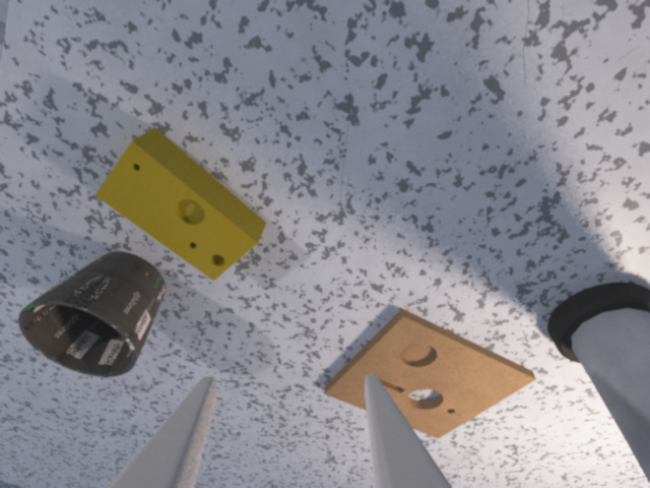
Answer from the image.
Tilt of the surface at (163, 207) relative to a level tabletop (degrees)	0
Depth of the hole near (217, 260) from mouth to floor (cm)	0.6
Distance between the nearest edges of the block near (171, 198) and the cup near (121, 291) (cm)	5.4
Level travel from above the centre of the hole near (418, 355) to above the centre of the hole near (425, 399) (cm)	8.0
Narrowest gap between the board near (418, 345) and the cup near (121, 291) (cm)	20.5
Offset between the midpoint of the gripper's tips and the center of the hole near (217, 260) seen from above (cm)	11.3
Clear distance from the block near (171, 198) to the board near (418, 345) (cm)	15.4
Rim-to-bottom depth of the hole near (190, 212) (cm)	0.4
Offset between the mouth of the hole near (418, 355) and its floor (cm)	0.6
